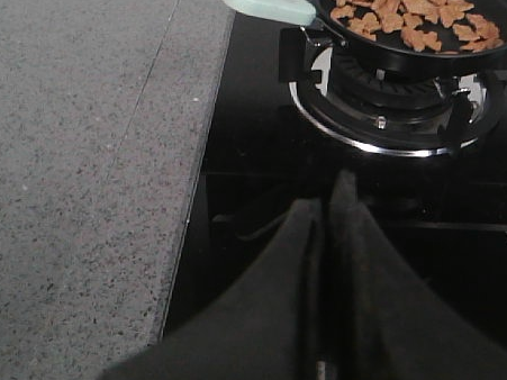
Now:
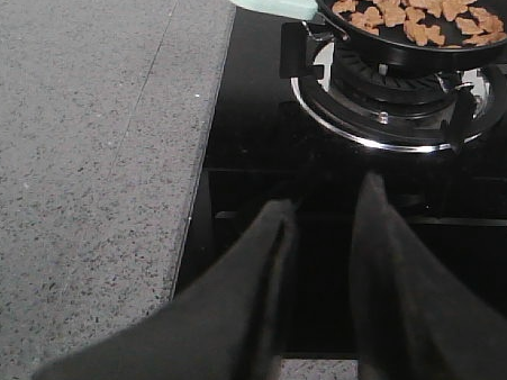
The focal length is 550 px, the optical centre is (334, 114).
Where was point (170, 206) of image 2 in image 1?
[168, 208]
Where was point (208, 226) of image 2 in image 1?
[205, 229]
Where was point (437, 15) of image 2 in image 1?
[435, 21]
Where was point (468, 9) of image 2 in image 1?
[465, 16]
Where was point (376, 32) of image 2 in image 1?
[373, 37]
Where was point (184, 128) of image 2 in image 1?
[183, 132]
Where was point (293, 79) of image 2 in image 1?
[292, 83]
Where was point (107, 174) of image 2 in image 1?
[105, 177]
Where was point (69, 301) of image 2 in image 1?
[67, 302]
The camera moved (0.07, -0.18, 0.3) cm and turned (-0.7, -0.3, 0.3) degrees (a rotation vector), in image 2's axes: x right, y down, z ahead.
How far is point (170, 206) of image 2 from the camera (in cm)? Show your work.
In image 1: (168, 208)
Lens distortion: small
With the camera's turn undone = (168, 208) rotated by (0.7, 0.3, -0.3) degrees = (172, 202)
Disparity in y = 202 − 206 = -4 px, too small to triangulate
Depth ≈ 36.0 cm
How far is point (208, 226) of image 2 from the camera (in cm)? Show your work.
In image 1: (205, 229)
Lens distortion: small
With the camera's turn undone = (205, 229) rotated by (0.7, 0.3, -0.3) degrees = (209, 223)
Disparity in y = 223 − 226 = -3 px, too small to triangulate
Depth ≈ 34.8 cm
